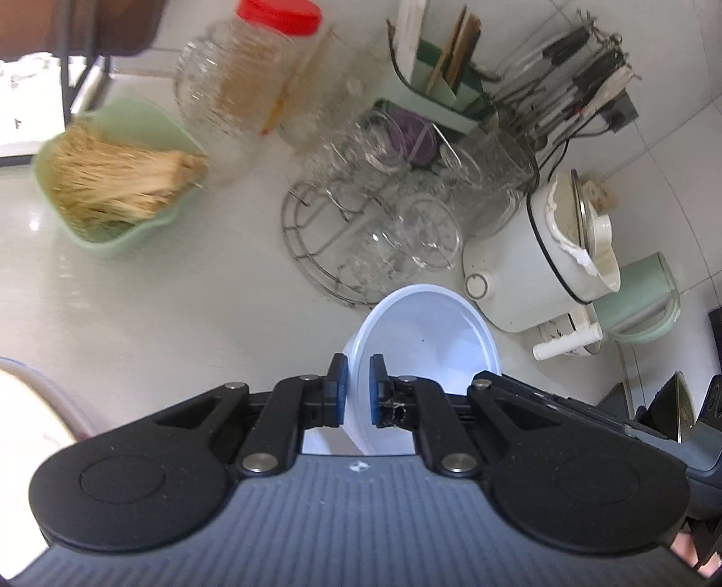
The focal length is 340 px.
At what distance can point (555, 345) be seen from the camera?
428 millimetres

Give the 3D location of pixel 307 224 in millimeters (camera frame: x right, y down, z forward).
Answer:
(-57, -64, 359)

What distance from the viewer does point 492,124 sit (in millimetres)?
421

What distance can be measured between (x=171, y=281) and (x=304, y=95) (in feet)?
0.822

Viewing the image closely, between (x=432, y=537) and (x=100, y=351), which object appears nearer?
(x=432, y=537)

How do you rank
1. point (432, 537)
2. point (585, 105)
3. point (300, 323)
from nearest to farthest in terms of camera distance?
1. point (432, 537)
2. point (300, 323)
3. point (585, 105)

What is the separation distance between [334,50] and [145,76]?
26.6 centimetres

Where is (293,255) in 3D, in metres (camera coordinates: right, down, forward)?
(-0.067, -0.028, 0.333)

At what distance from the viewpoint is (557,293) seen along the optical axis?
1.189ft

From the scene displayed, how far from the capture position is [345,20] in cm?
31.5

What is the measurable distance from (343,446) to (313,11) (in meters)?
0.429

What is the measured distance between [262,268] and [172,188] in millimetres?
129

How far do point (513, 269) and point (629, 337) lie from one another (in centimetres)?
41.7

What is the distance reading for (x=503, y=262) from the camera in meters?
0.404

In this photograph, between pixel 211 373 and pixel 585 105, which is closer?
pixel 211 373

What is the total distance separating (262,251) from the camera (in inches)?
12.60

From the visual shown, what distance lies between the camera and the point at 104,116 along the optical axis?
21.4 cm

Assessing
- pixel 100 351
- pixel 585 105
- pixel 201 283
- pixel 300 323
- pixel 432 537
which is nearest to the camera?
pixel 432 537

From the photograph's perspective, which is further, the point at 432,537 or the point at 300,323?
the point at 300,323

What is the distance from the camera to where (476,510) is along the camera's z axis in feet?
0.149

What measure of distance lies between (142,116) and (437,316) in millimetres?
310

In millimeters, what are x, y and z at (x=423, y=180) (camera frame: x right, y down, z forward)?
(62, -103, 323)

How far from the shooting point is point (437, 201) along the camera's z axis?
0.253 meters
